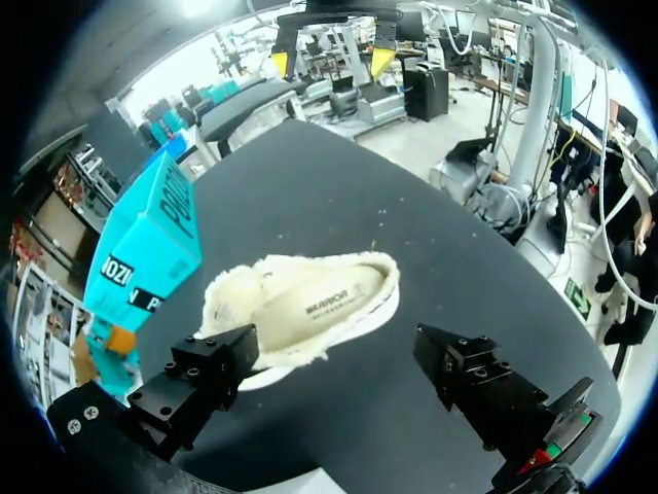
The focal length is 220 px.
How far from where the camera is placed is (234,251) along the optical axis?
35.3 centimetres

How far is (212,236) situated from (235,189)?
0.134 m

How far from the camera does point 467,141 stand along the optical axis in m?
0.772

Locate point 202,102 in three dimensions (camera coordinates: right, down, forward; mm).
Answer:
(-2754, -3110, 3021)

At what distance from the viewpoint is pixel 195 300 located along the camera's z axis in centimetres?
31.9

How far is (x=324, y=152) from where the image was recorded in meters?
0.448

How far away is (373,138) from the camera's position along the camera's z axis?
1738 mm

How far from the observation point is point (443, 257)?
0.256 meters

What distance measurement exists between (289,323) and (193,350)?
0.585 ft

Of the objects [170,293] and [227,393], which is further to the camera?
[170,293]

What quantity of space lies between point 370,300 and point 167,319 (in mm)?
384

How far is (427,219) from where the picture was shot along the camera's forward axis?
0.293 metres

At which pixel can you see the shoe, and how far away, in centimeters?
[308, 303], 24.4 centimeters

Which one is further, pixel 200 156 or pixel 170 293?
pixel 200 156

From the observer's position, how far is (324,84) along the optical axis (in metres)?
2.365

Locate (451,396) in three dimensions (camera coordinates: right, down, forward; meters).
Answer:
(0.044, 0.055, 0.061)

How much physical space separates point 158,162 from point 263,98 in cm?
85.9

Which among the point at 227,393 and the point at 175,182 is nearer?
the point at 227,393
